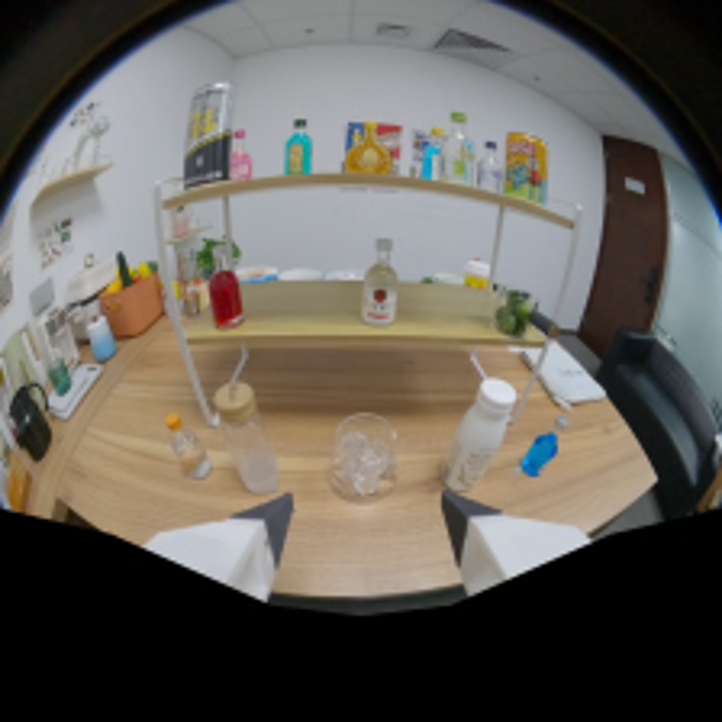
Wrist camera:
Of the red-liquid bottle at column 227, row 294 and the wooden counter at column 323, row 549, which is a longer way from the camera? red-liquid bottle
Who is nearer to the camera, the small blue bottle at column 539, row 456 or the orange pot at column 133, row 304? small blue bottle
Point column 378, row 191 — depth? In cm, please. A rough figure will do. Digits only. 175
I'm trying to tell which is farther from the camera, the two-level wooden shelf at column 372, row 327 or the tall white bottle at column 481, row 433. two-level wooden shelf
